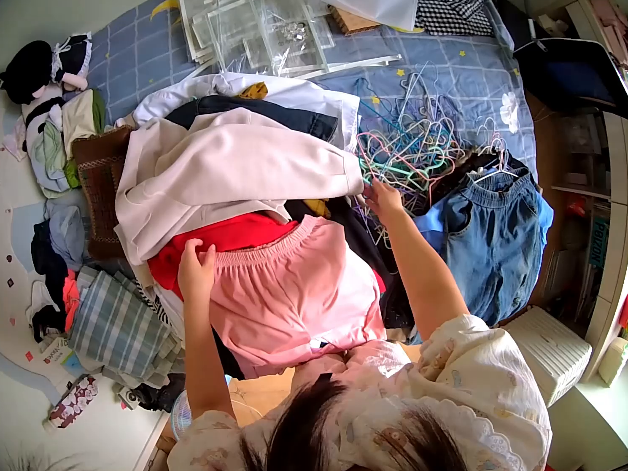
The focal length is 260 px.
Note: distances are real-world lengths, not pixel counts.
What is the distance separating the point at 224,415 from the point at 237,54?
2.881ft

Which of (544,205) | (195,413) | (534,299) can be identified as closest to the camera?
(195,413)

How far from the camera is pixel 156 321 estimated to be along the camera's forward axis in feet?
2.629

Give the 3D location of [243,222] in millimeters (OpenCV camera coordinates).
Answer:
(-143, -26, 517)

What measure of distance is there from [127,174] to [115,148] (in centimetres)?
25.5

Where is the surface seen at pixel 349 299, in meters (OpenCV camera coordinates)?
(0.090, 0.161, 0.636)

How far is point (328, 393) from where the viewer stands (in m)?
0.232

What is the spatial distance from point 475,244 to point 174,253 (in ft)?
2.647

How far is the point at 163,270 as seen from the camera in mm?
545

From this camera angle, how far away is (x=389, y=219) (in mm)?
524

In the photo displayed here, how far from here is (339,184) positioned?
598 millimetres

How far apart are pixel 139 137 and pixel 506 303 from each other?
1280 millimetres

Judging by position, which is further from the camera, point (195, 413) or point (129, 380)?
point (129, 380)

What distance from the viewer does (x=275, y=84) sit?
0.636 m

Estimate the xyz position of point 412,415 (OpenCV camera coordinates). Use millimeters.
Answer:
(83, 153, 169)

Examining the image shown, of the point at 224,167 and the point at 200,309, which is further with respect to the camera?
the point at 224,167

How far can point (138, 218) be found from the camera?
0.492 metres

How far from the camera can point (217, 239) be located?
20.09 inches

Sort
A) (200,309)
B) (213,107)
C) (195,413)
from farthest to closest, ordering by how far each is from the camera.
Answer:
1. (213,107)
2. (200,309)
3. (195,413)

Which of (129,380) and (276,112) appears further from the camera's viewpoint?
(129,380)

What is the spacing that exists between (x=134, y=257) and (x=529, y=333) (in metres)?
2.059

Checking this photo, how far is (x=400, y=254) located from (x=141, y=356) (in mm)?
1002

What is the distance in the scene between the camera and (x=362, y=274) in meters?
0.641
